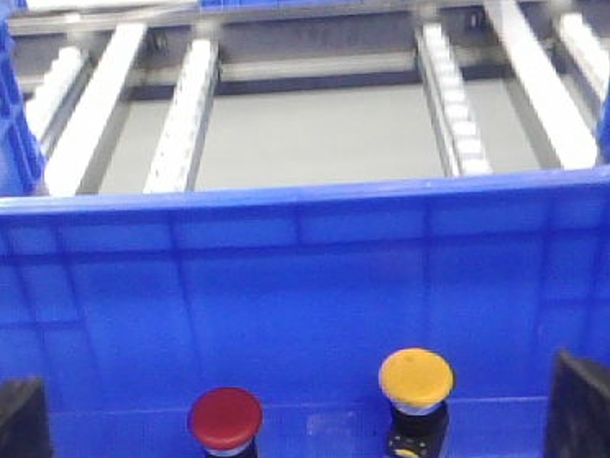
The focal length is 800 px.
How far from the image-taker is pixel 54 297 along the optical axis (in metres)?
0.464

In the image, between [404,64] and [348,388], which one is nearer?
[348,388]

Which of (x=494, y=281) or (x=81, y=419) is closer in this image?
(x=494, y=281)

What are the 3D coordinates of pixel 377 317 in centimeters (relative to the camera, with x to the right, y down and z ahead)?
(4.2, 5.1, 46.7)

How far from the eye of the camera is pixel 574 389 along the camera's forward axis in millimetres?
106

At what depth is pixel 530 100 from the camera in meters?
0.805

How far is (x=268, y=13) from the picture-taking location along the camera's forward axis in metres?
1.033

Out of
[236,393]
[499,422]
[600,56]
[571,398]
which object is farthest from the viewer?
[600,56]

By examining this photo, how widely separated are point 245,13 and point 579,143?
498 mm

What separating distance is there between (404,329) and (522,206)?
10.3cm

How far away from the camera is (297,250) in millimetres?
440

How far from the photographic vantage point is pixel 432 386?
41.7 cm

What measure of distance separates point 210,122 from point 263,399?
0.542 meters

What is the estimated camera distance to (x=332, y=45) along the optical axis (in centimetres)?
104.8

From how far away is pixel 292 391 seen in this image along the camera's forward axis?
0.504 m

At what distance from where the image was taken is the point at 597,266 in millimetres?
443

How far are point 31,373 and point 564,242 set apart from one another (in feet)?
1.068

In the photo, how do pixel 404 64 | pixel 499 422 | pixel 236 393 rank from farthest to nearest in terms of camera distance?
1. pixel 404 64
2. pixel 499 422
3. pixel 236 393

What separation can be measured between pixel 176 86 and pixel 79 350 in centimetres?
60.2

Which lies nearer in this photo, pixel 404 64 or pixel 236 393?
pixel 236 393

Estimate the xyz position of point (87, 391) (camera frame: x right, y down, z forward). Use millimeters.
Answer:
(-137, 102, 508)

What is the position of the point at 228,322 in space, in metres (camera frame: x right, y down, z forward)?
(-0.045, 0.055, 0.472)

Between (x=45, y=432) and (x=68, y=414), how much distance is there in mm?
430
